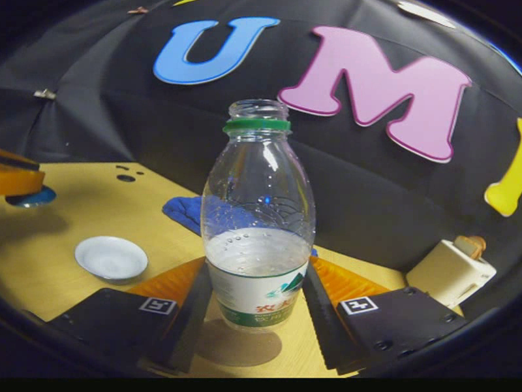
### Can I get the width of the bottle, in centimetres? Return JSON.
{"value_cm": 6}

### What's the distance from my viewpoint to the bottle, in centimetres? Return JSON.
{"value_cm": 10}

